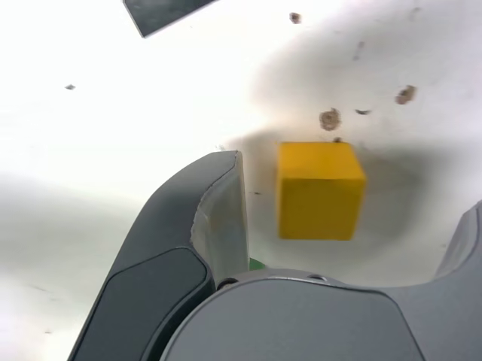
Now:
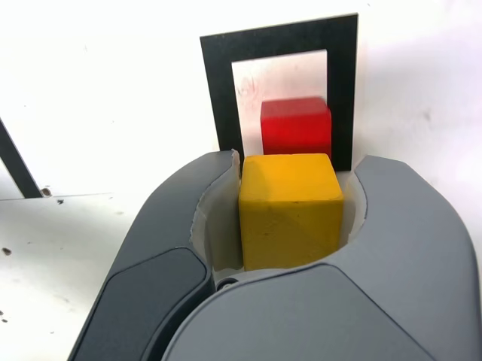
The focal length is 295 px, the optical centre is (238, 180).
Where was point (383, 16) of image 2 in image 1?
out of view
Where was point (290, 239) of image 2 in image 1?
moved
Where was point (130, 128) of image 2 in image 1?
out of view
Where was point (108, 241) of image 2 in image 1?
[42, 193]
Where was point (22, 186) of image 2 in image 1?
out of view
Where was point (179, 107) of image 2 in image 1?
out of view
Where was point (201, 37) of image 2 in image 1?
out of view
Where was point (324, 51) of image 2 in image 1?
out of view
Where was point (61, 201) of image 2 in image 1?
out of view
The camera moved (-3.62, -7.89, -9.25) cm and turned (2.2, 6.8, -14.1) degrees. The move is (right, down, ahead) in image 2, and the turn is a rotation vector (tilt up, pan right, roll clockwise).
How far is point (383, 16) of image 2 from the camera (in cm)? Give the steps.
Same point in image 1: out of view, so can't triangulate
Estimated depth ~ 17.2 cm
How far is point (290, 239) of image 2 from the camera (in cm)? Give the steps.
Same point in image 1: it moved, so can't triangulate
Estimated depth ~ 11.9 cm
